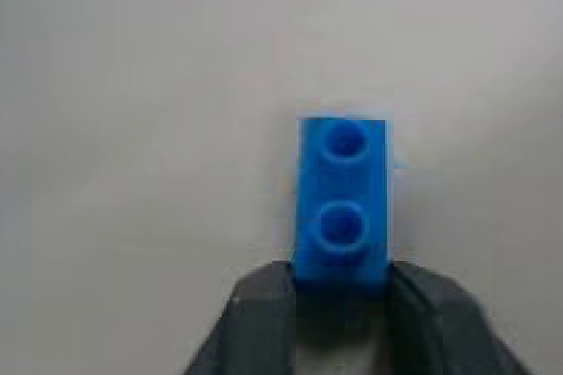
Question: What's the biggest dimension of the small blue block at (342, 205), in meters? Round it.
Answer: approx. 0.03 m

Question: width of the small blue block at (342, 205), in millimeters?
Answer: approx. 14 mm

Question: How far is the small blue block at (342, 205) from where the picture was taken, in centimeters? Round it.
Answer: approx. 9 cm

